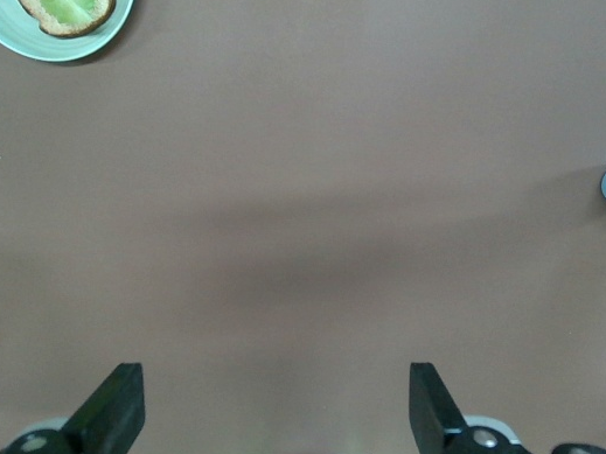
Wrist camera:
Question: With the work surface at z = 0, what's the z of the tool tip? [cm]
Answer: 40.6 centimeters.

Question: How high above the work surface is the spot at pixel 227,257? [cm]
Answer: 0.0 centimeters.

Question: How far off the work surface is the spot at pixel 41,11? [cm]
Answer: 1.5 centimeters.

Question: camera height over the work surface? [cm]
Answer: 55.0 centimeters.

